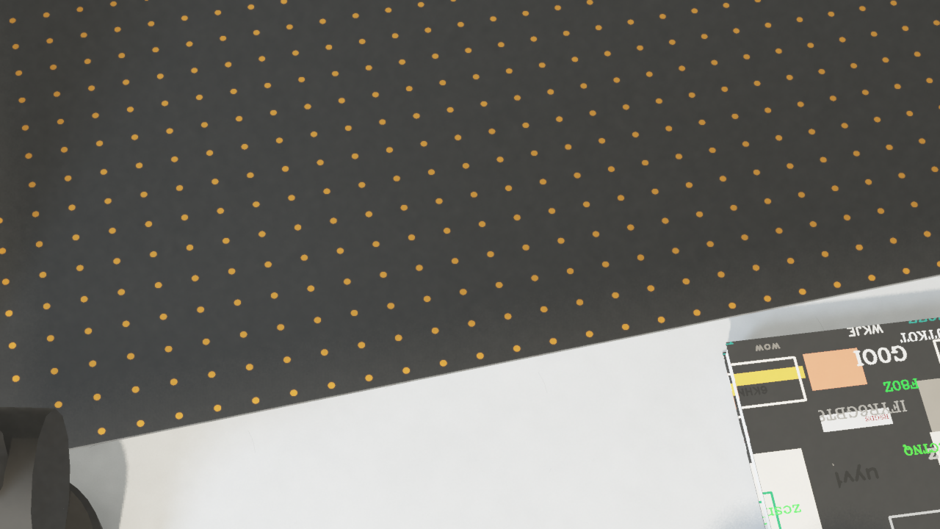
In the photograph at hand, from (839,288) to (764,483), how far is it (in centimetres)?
107.7

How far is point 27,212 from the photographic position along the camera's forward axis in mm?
2052

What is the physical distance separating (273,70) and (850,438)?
131.8 centimetres

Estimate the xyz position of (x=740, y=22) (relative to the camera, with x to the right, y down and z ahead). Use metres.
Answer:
(0.358, -0.320, 2.223)

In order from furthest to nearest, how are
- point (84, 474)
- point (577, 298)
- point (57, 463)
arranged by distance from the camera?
point (577, 298) > point (84, 474) > point (57, 463)

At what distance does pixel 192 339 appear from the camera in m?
1.966

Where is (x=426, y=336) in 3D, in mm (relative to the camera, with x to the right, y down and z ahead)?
(-51, 85, 1973)

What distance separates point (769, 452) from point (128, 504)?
377 mm

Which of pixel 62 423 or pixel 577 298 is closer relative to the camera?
pixel 62 423

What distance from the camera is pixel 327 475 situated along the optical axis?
992mm

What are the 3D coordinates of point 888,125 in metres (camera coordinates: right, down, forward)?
(0.533, -0.177, 2.141)

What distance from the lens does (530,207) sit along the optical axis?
2.068m

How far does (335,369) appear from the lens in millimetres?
1948

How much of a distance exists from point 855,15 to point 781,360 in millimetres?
1312

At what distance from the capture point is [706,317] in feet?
6.537

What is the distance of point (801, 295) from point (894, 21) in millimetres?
452

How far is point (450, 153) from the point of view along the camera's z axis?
6.914ft

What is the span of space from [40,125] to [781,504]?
139.1 cm

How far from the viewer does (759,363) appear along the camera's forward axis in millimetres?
1019

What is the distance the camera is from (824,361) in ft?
3.348

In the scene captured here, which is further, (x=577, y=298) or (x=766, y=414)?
(x=577, y=298)

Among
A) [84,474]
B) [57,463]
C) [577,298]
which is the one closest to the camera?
[57,463]
